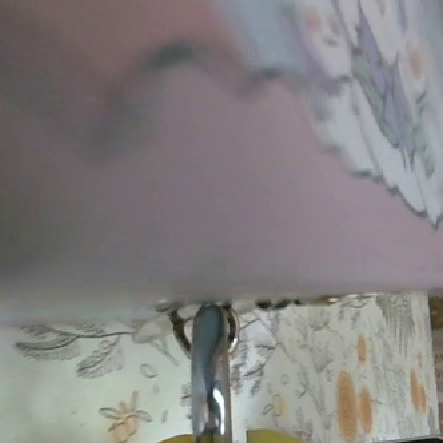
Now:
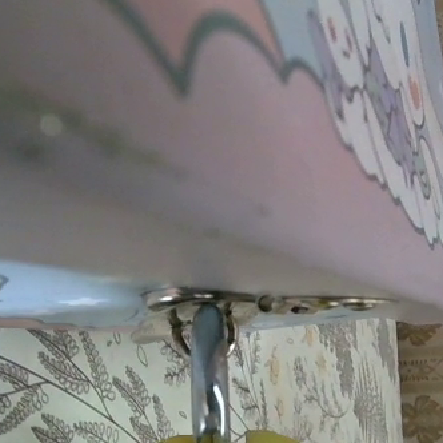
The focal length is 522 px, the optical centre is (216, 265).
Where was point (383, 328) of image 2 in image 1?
hidden
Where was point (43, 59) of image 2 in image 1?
out of view
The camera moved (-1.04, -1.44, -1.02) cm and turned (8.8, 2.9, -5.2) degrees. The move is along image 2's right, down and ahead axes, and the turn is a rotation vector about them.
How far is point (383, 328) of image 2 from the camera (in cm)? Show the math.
Match in image 1: hidden, so can't triangulate
Depth by eye ~ 60.2 cm
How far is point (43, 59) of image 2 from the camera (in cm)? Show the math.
Match in image 1: out of view, so can't triangulate
Depth by eye ~ 3.0 cm
